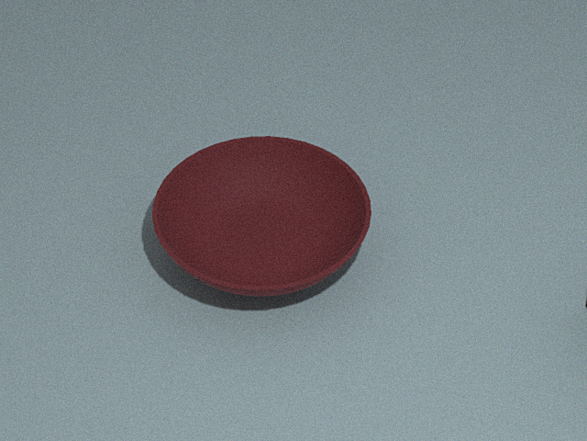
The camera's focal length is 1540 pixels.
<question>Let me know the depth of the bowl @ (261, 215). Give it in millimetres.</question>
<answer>I'd say 935 millimetres.</answer>
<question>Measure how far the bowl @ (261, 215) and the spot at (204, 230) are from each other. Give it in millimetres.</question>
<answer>About 37 millimetres apart.</answer>
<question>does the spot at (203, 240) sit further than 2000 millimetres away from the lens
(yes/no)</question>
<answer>no</answer>
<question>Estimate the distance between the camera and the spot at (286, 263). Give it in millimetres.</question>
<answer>I'd say 907 millimetres.</answer>
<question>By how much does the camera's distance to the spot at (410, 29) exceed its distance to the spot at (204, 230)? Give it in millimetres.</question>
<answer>Roughly 146 millimetres farther from the camera.</answer>
